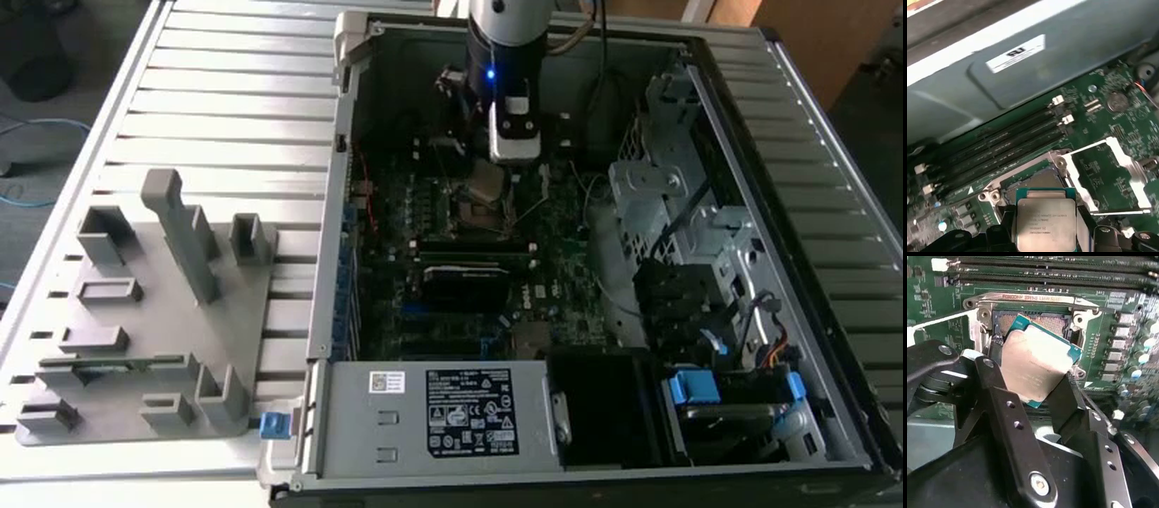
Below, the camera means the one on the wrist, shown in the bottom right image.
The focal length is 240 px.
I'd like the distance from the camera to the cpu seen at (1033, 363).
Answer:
About 14.7 cm
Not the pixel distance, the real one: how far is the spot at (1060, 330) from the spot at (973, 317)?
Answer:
About 6.6 cm
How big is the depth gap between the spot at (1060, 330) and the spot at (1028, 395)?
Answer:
About 3.1 cm
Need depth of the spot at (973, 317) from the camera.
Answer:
About 16.9 cm
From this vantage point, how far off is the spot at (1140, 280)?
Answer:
About 16.9 cm
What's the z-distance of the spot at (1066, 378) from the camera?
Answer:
About 15.2 cm
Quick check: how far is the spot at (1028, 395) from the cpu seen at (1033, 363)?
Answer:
About 2.3 cm
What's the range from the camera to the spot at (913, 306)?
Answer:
About 17.4 cm
